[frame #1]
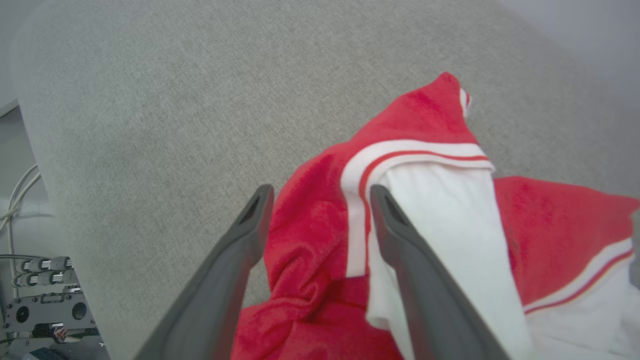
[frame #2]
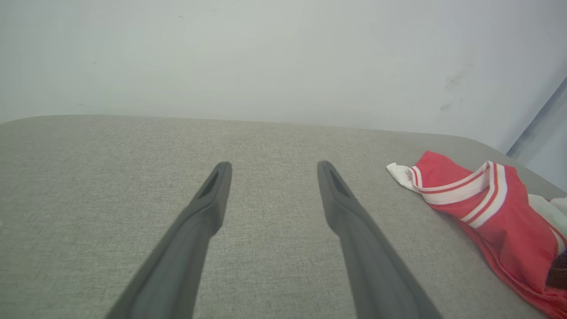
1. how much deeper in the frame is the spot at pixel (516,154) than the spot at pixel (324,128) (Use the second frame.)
47.7 centimetres.
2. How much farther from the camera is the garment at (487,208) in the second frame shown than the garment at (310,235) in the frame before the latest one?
7.9 centimetres.
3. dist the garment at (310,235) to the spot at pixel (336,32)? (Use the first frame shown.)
19.4 centimetres.
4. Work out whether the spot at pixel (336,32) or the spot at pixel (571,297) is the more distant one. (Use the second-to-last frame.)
The spot at pixel (336,32).
